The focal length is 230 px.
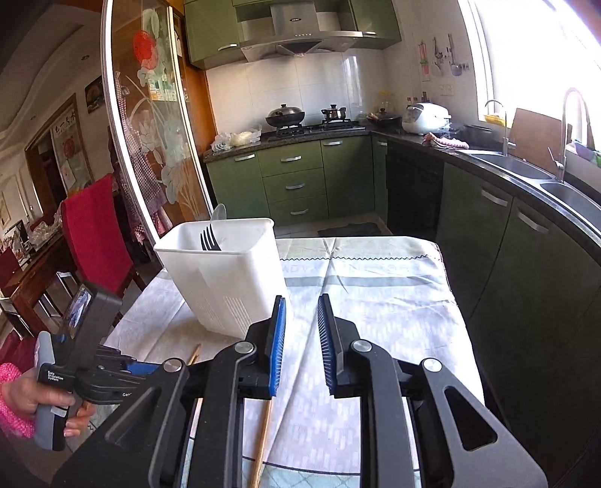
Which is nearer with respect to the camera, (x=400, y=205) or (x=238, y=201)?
(x=400, y=205)

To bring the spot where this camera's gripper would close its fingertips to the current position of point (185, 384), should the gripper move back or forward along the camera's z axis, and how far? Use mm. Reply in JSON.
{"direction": "back", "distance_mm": 69}

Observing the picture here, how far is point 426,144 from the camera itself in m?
0.881

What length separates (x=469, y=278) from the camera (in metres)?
0.764

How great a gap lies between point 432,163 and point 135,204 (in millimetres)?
1323

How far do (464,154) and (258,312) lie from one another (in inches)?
38.82

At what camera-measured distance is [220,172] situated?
162.3 centimetres

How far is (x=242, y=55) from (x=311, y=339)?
7.052 feet

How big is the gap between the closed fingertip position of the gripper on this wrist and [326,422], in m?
0.161

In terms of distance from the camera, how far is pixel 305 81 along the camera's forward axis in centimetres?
173.0

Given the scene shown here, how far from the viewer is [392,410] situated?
0.044 meters

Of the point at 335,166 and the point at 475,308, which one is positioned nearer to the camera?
the point at 475,308

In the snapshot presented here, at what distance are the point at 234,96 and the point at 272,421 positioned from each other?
2.306m

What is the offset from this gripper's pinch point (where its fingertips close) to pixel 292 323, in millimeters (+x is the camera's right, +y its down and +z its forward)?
(-9, 71, 187)

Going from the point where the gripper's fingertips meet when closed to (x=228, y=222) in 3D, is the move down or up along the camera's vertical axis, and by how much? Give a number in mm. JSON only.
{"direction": "up", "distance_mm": 65}

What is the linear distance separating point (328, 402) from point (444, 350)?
0.514 feet

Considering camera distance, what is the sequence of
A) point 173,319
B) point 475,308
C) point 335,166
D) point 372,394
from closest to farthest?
point 372,394
point 173,319
point 475,308
point 335,166

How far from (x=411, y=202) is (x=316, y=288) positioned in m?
1.080

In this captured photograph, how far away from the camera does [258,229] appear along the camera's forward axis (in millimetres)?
245

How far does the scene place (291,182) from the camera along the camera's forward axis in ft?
5.654

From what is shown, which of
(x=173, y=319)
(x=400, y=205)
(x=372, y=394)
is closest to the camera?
(x=372, y=394)

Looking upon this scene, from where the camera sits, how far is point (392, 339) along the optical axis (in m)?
0.263

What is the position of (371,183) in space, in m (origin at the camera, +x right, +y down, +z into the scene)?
(0.592, -0.523, 1.760)

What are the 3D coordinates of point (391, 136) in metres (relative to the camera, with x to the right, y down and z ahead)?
(0.561, -0.667, 1.195)

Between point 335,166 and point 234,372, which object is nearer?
point 234,372

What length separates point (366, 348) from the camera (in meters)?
0.070

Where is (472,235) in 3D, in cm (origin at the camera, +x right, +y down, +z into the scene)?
(67.5, -4.8, 71.3)
